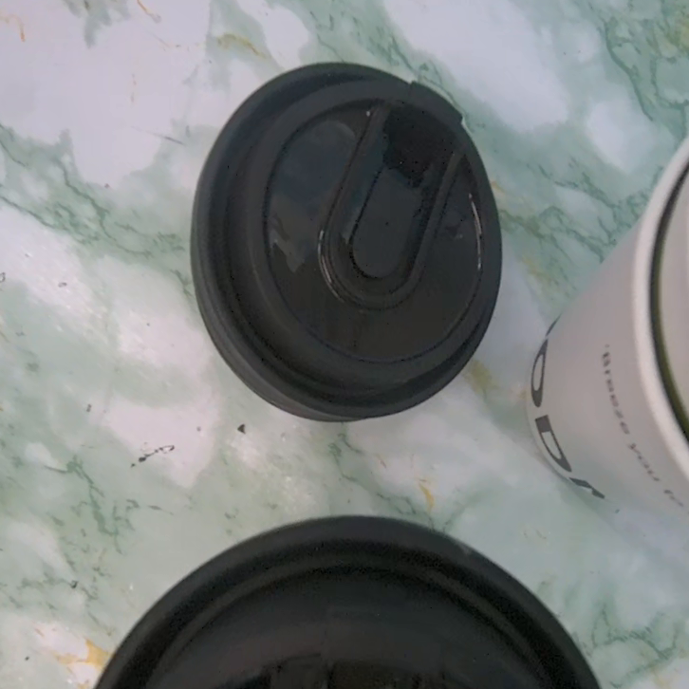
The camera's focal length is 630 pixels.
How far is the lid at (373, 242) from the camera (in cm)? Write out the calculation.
Physical size ~ 8.2 cm
Edges: (192, 242), (499, 242)
Apparent size = 499 - 192 = 307 px
Distance from the camera = focal length * physical size / apparent size = 630 * 8.2 / 307 = 16.8 cm
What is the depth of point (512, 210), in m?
0.222
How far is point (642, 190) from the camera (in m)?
0.226
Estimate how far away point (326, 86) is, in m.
0.164
